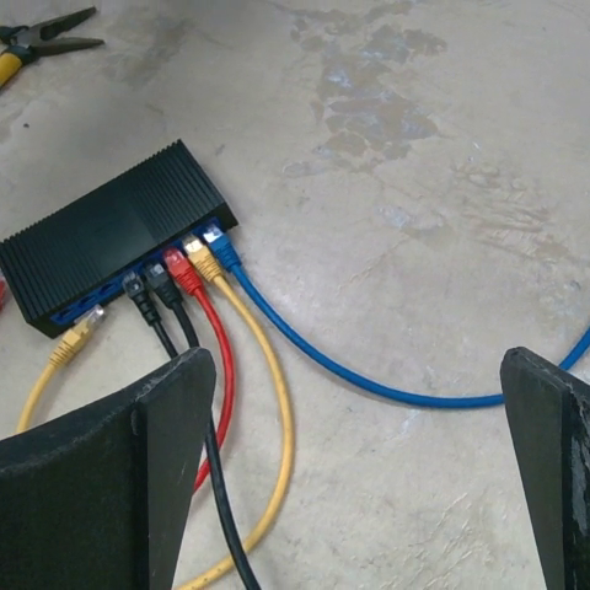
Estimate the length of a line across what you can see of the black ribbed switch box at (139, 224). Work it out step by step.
Actual size ~ 13.8 cm
Endpoints: (14, 297), (211, 184)
Size in pixels = sqrt((211 - 14)**2 + (297 - 184)**2) = 227 px
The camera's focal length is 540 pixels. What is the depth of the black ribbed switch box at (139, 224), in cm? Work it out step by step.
Distance from the camera = focal length * actual size / size in pixels = 540 * 13.8 / 227 = 32.8 cm
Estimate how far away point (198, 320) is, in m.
0.34
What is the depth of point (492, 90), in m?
0.40
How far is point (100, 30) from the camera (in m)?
0.45
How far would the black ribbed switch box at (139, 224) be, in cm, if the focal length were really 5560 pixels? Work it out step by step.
Distance from the camera = focal length * actual size / size in pixels = 5560 * 13.8 / 227 = 338.0 cm
